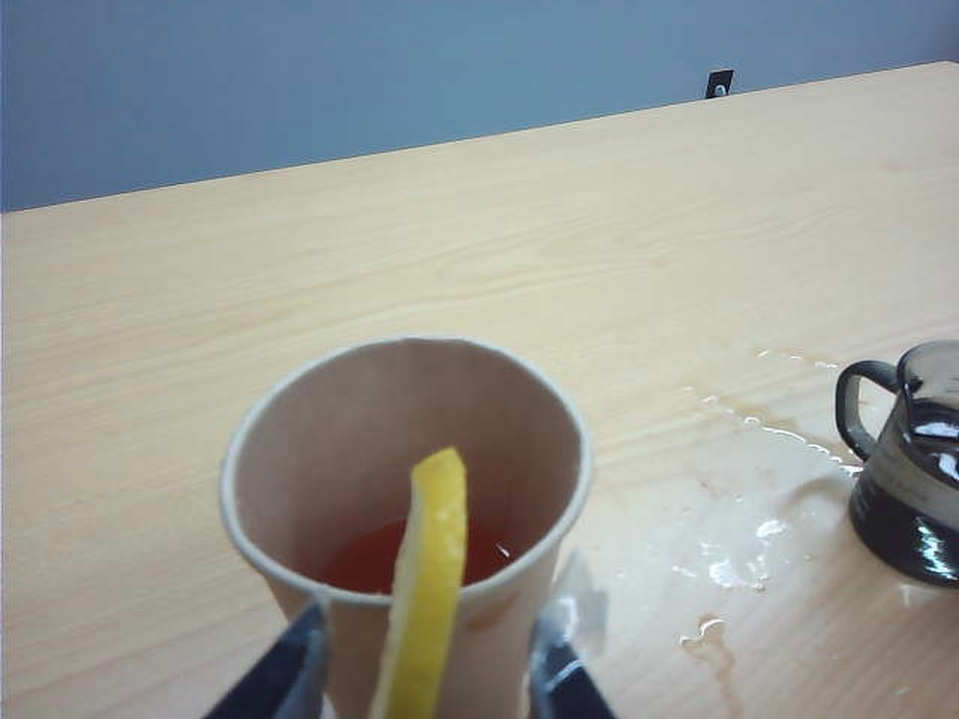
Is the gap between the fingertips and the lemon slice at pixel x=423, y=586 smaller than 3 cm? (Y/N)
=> Y
